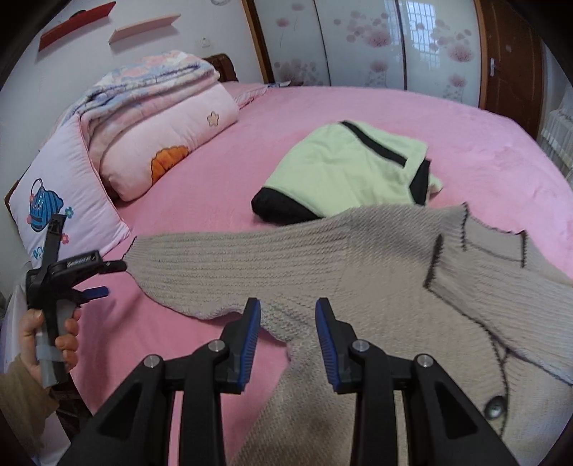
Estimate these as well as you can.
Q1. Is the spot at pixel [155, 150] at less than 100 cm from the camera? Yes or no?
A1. Yes

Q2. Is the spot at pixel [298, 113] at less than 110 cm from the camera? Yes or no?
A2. Yes

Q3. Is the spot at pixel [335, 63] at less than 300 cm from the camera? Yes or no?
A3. Yes

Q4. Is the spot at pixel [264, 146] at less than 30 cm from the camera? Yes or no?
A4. No

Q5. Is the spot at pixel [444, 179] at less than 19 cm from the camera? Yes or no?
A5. No

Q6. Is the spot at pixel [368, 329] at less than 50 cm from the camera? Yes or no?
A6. Yes

